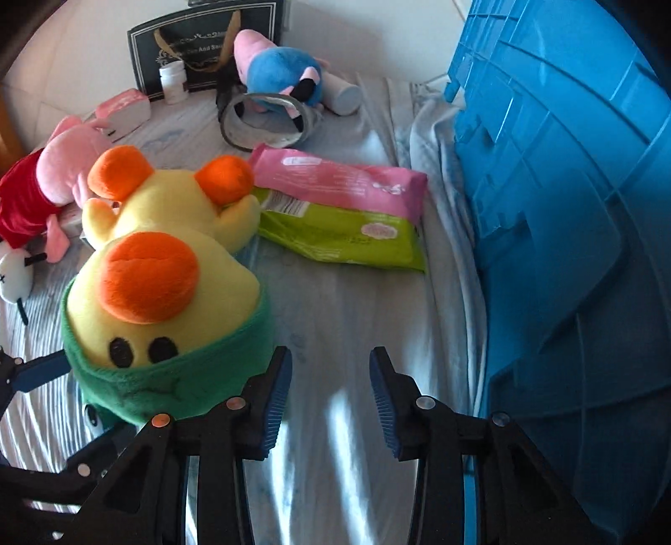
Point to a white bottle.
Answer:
[173, 84]

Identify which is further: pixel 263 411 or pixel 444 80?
pixel 444 80

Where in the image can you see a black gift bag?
(201, 46)

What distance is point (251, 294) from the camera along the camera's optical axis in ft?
0.407

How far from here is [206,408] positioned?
9.7 centimetres

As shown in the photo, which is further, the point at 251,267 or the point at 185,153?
the point at 185,153

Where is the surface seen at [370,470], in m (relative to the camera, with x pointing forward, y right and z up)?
(0.134, 0.025, -0.119)

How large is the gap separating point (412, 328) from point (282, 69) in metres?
0.305

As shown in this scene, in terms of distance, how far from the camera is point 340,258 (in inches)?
7.59

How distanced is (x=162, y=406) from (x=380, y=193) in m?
0.199

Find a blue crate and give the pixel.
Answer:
[566,210]

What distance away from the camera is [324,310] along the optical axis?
18.2 centimetres

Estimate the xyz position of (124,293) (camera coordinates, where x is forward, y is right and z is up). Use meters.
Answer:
(0.072, -0.075, -0.003)

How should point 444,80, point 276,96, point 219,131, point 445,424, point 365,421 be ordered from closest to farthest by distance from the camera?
point 445,424 < point 365,421 < point 276,96 < point 219,131 < point 444,80

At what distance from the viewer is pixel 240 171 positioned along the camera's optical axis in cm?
14.5

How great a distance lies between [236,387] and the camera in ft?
0.359

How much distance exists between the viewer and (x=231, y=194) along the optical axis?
148 millimetres

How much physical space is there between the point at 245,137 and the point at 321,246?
0.171m

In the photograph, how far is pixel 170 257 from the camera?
8.6 centimetres

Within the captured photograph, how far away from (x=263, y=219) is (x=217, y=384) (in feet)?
0.443
